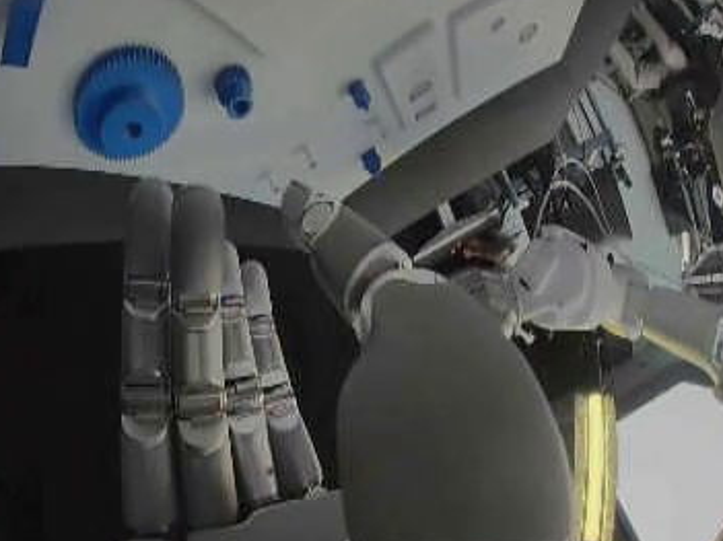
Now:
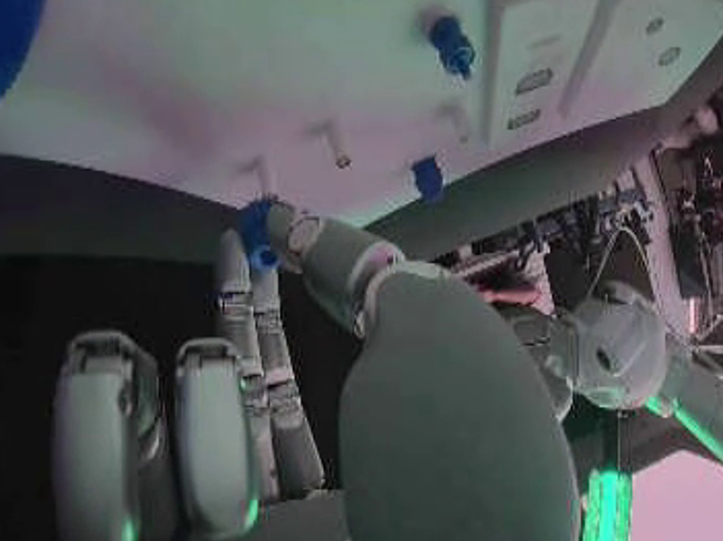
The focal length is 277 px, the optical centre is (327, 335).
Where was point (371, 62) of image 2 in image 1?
[320, 112]
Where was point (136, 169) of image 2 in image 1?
[203, 182]
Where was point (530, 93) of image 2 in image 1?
[422, 96]
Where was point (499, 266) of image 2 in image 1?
[482, 226]
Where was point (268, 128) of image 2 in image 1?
[271, 153]
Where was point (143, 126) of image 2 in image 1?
[211, 160]
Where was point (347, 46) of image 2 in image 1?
[306, 109]
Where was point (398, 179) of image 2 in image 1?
[354, 166]
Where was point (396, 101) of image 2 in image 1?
[338, 125]
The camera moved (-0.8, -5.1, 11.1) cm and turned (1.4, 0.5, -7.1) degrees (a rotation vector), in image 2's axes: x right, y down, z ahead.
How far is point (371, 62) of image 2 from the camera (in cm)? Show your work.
Same point in image 1: (320, 112)
Lens distortion: too large to triangulate
Estimated depth ≈ 9.3 cm
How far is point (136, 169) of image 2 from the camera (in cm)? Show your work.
Same point in image 1: (203, 182)
Lens distortion: too large to triangulate
Estimated depth ≈ 9.9 cm
